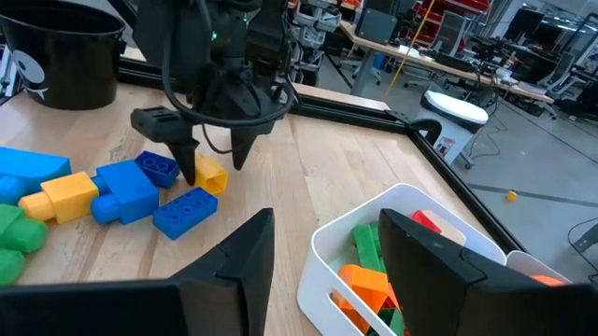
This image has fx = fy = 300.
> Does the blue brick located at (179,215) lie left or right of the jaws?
left
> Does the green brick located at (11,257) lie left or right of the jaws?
left
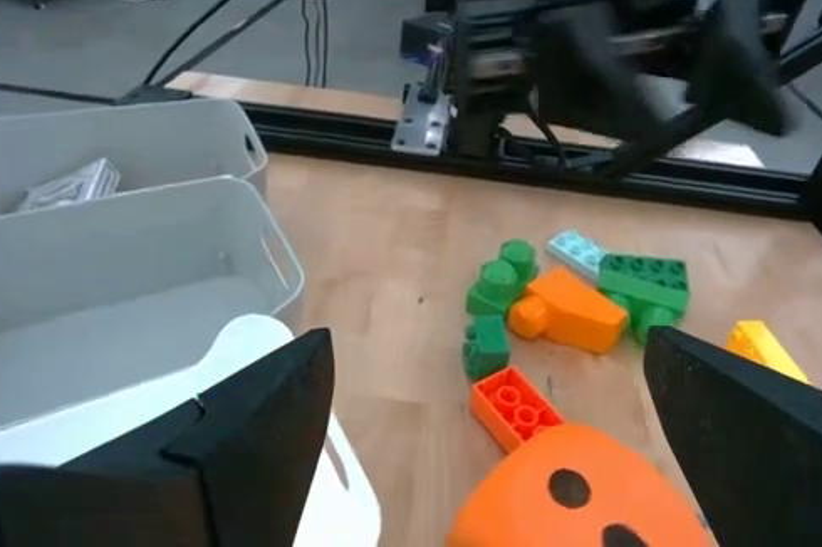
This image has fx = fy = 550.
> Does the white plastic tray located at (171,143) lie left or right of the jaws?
left
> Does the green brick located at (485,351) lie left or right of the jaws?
right
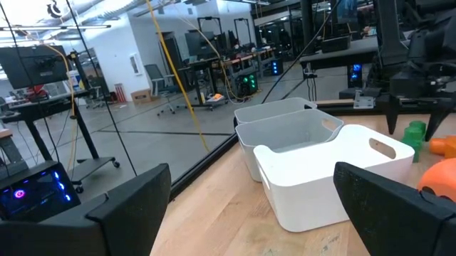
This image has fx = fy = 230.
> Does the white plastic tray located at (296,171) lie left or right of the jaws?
right
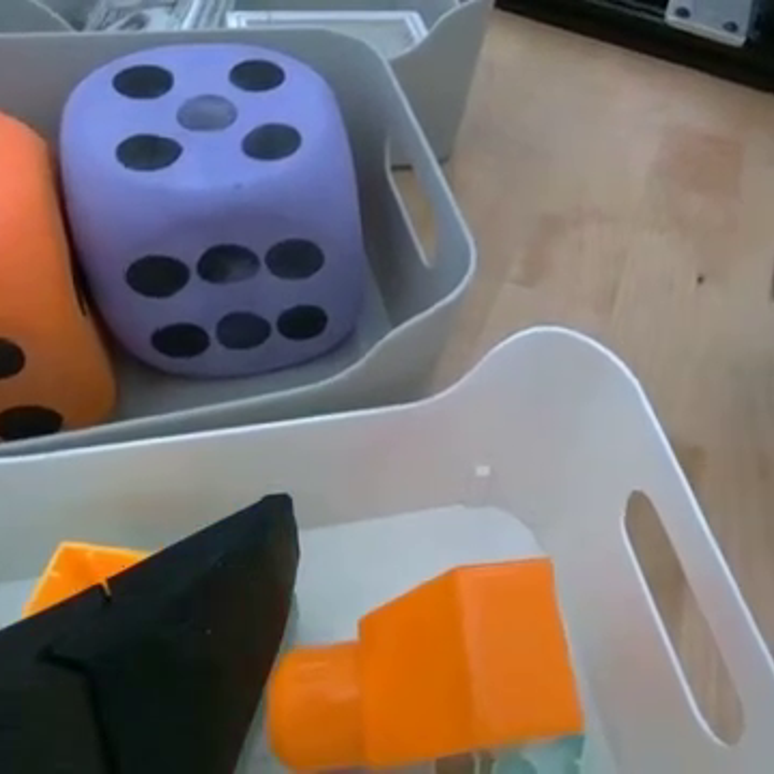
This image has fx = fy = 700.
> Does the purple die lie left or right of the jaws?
left
